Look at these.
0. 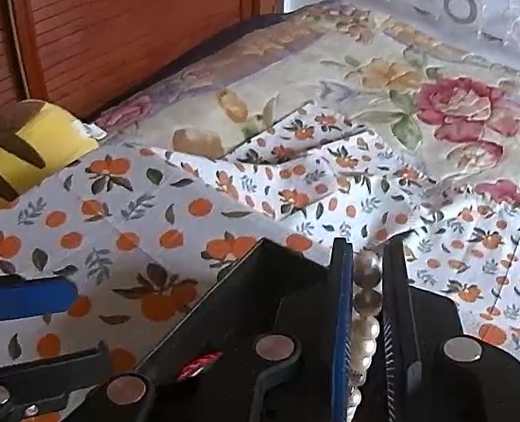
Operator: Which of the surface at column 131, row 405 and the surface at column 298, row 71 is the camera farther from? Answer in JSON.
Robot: {"estimate": "surface at column 298, row 71"}
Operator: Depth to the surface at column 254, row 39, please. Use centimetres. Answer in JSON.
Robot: {"estimate_cm": 117.5}
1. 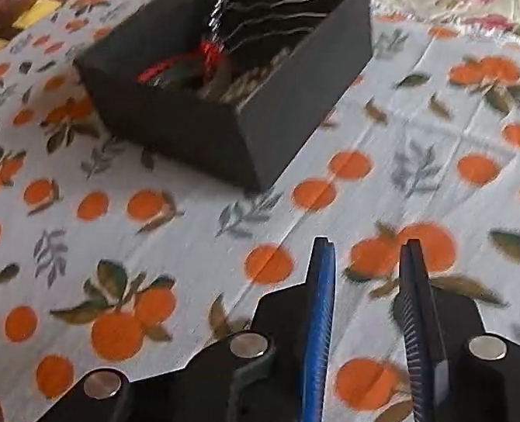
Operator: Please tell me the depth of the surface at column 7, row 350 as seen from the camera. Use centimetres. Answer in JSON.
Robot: {"estimate_cm": 20.4}
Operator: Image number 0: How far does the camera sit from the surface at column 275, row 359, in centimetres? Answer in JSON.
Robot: {"estimate_cm": 8.1}
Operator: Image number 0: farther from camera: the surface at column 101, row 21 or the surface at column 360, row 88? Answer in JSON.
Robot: {"estimate": "surface at column 360, row 88"}
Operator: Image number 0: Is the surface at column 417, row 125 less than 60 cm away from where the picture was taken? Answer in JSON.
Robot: {"estimate": false}
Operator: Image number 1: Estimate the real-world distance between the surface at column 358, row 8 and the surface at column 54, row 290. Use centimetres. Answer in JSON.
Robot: {"estimate_cm": 21.8}
